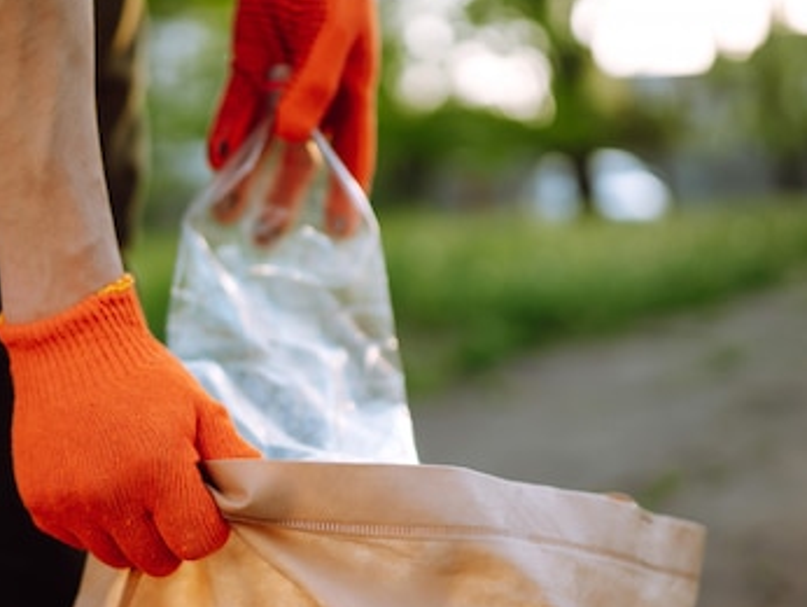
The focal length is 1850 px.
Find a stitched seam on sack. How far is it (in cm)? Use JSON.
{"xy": [453, 535], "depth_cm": 102.9}
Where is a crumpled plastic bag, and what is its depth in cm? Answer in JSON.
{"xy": [292, 311], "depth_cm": 133.9}
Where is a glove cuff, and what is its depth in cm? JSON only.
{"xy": [85, 335], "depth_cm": 108.3}
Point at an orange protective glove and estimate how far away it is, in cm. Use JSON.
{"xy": [304, 29], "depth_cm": 129.1}
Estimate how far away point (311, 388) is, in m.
1.274
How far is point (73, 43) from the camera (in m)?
1.101
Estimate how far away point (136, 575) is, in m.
1.065
